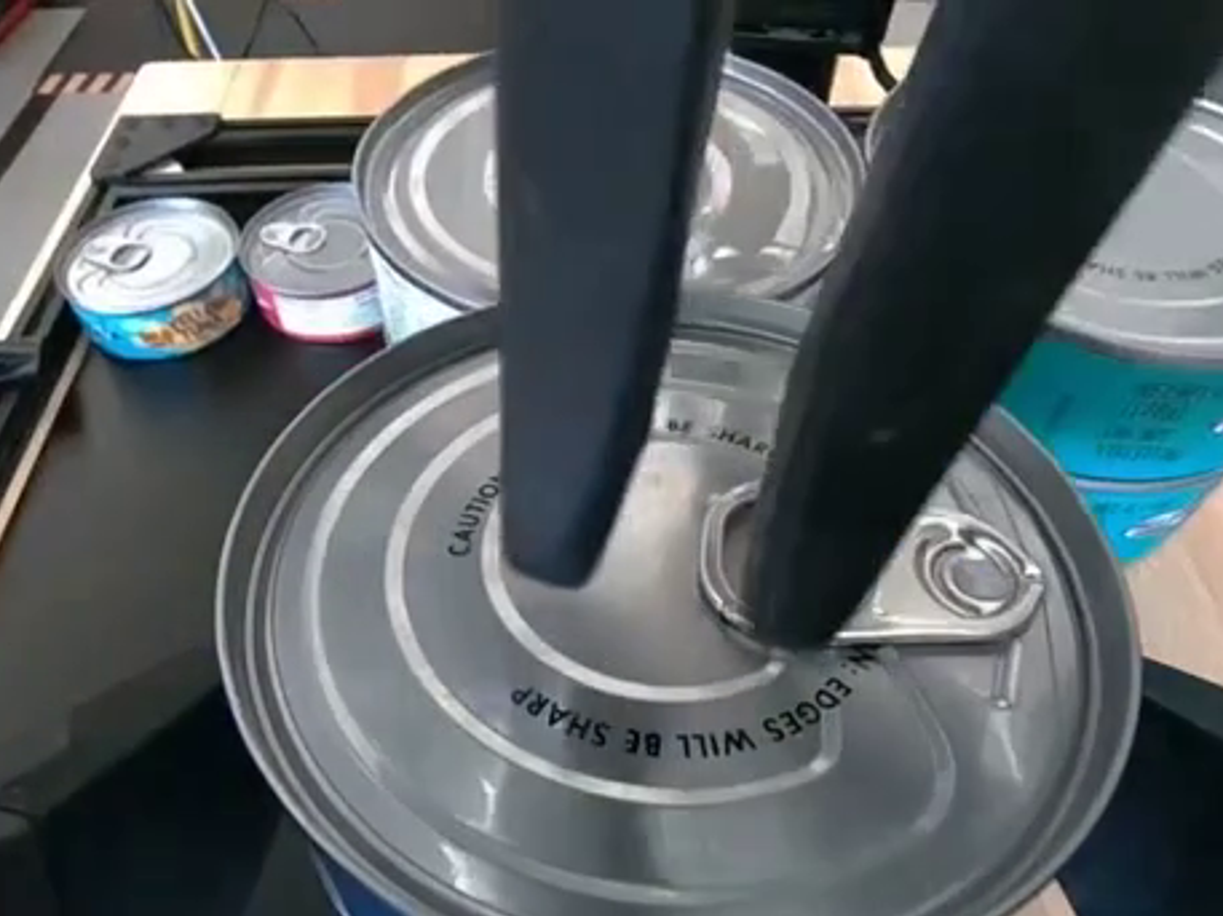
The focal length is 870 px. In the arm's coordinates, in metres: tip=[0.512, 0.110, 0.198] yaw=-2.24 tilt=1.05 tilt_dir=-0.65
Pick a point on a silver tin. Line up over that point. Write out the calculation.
Silver tin: pixel (683, 644)
Going straight down, the gripper lands at: (649, 641)
Error right in the image ≈ 0.001 m
Error up in the image ≈ -0.014 m
Image right, in the arm's axes = (cos(yaw), sin(yaw)) = (cos(-2.24), sin(-2.24)) = (-0.620, -0.784)
Image up, in the arm's axes = (-sin(yaw), cos(yaw)) = (0.784, -0.620)
Move = error right × image right + error up × image up = 0.001 × (-0.620, -0.784) + (-0.014) × (0.784, -0.620) = (-0.012, 0.008) m
Target = tip + move = (0.512, 0.110) + (-0.012, 0.008) = (0.500, 0.118) m
Distance to move = √((-0.012)² + 0.008²) = 0.014 m
Lined up before moving (within 0.02 m)? 0.014 < 0.02, so yes
